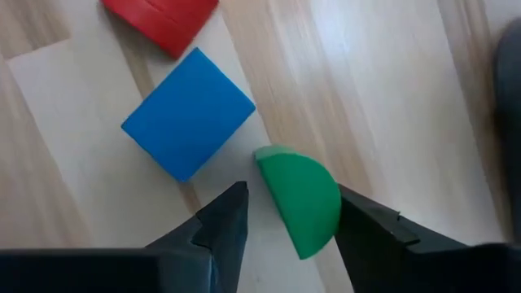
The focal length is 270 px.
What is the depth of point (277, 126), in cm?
11.4
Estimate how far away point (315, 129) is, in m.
0.115
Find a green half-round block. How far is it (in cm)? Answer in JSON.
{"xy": [301, 196], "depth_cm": 8.5}
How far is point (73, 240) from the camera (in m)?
0.111
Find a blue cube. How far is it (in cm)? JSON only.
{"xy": [189, 113], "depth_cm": 9.0}
